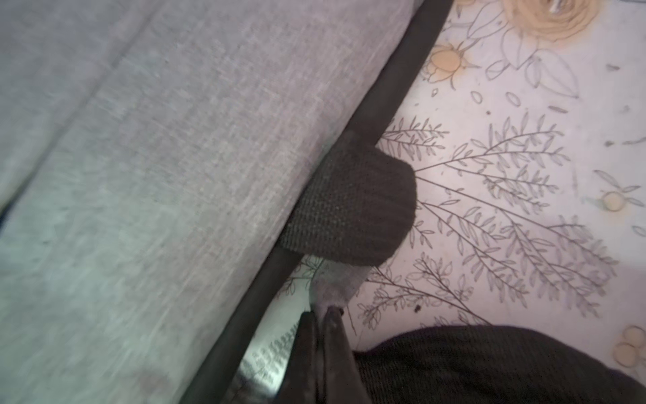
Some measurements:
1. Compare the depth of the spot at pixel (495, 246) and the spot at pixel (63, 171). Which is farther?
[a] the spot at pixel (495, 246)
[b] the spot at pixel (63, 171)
a
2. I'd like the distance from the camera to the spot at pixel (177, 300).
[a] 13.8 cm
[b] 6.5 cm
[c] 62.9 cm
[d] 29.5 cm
b
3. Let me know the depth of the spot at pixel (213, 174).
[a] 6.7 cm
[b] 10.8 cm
a
